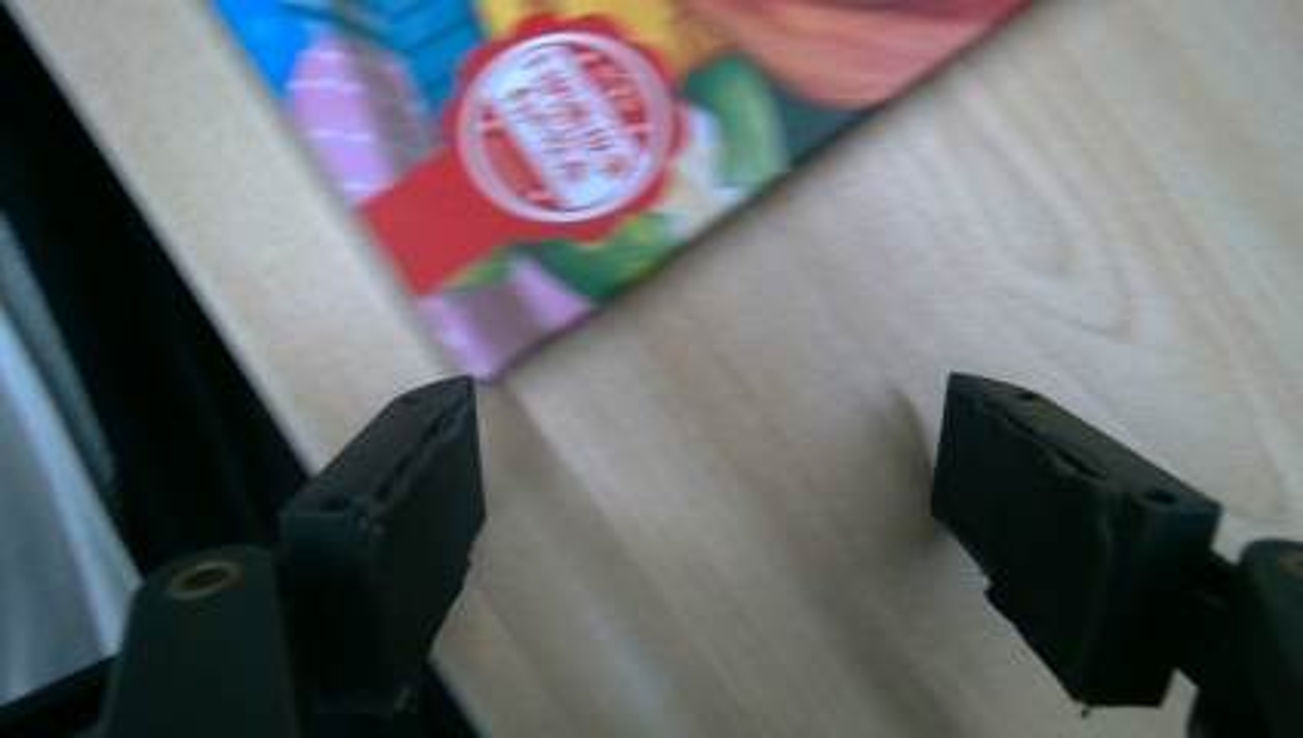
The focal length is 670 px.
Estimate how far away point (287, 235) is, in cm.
11.0
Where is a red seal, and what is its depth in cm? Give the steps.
Pixel: (563, 115)
Edge pixels: (382, 236), (663, 70)
Apparent span = √((663 − 382)² + (236 − 70)²) = 326 px
True span ≈ 5.4 cm
Depth = focal length × true span / apparent span = 670 × 5.4 / 326 = 11.1 cm
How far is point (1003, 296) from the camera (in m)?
0.108
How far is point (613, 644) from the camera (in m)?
0.102
